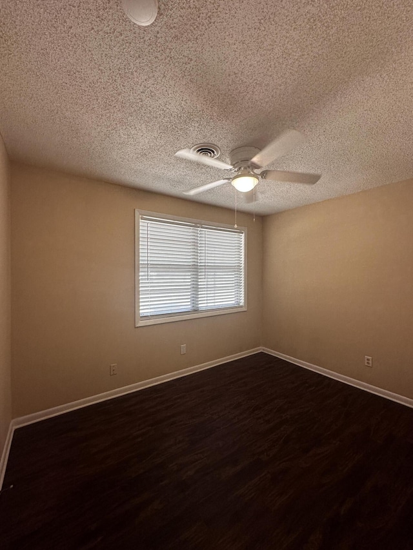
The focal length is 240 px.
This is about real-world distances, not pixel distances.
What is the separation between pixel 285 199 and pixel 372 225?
113 cm

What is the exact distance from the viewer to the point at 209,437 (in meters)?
2.12

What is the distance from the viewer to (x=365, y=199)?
3.01 m

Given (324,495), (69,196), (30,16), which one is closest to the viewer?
(30,16)

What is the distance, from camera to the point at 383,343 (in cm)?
285

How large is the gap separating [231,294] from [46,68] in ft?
11.1

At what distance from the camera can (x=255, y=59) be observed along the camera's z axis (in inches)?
45.7

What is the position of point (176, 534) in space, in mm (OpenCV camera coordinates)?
(-169, 1459, 1330)

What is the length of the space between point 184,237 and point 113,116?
1.95 metres

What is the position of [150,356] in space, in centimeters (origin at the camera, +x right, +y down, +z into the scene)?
(-73, 106, 308)

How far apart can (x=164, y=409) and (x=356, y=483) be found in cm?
175

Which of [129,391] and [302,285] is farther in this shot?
[302,285]

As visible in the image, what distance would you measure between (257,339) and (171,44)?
13.4 feet

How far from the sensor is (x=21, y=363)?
2285 millimetres

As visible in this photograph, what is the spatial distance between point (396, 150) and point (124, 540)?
3372 millimetres

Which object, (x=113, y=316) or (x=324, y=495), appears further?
(x=113, y=316)

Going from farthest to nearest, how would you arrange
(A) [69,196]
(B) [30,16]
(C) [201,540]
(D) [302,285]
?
(D) [302,285], (A) [69,196], (C) [201,540], (B) [30,16]

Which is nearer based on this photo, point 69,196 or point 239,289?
point 69,196

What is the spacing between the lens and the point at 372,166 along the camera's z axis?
235cm

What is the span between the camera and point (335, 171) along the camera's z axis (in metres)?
2.46

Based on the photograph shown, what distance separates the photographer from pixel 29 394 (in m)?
2.32

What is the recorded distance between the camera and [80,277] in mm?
2594

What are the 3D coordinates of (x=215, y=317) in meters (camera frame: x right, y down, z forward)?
(0.14, 0.67, 3.73)
